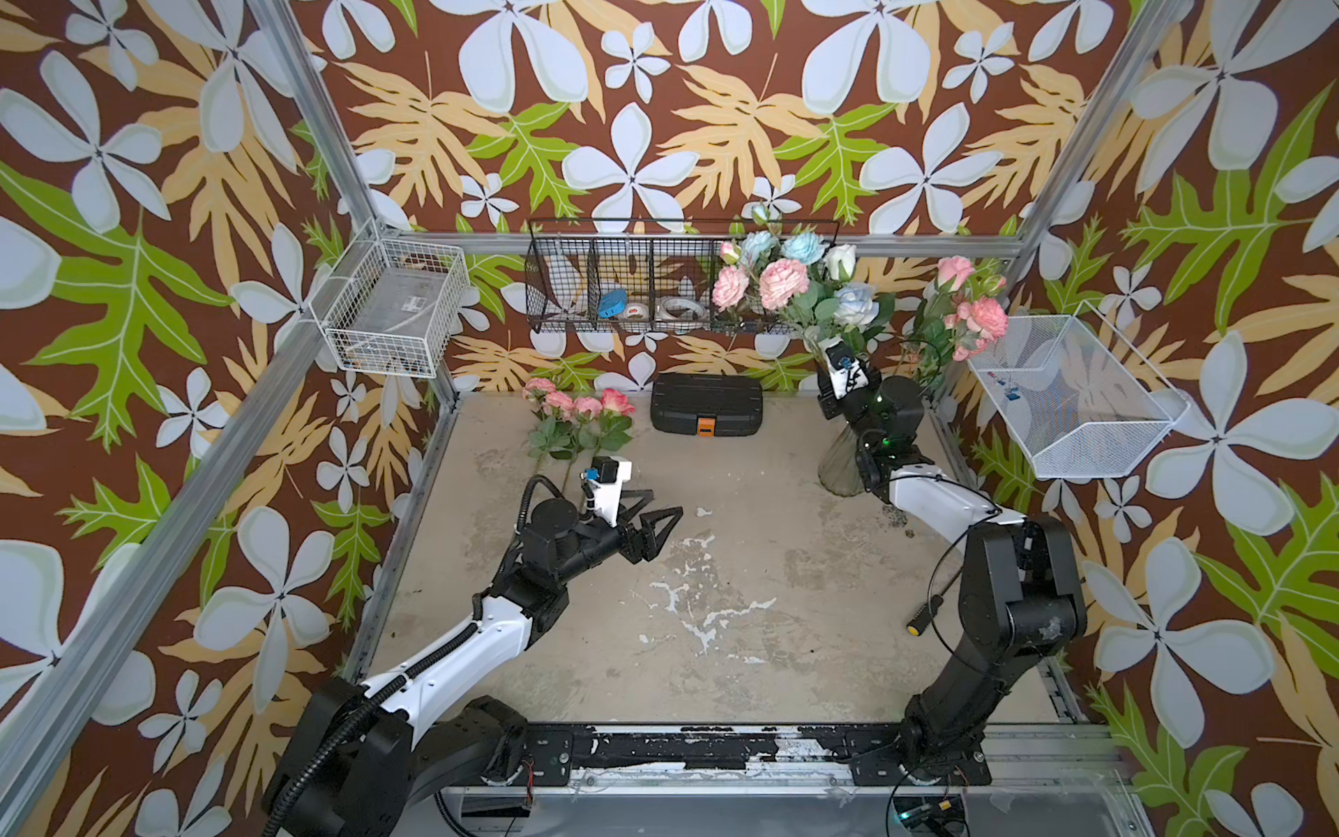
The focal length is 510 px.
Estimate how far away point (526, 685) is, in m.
0.825
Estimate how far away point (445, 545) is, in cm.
98.1
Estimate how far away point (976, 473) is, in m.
1.135
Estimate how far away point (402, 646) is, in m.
0.868
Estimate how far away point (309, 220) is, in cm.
78.5
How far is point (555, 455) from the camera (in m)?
1.117
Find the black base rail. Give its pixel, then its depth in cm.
(544, 755), 75.4 cm
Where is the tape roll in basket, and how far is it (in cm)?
(678, 306), 100.1 cm
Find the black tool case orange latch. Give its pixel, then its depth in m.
(706, 405), 1.150 m
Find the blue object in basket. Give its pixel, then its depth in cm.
(613, 302), 97.7 cm
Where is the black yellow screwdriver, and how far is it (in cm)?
(915, 626), 85.9 cm
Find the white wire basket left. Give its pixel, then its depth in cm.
(391, 308), 86.5 cm
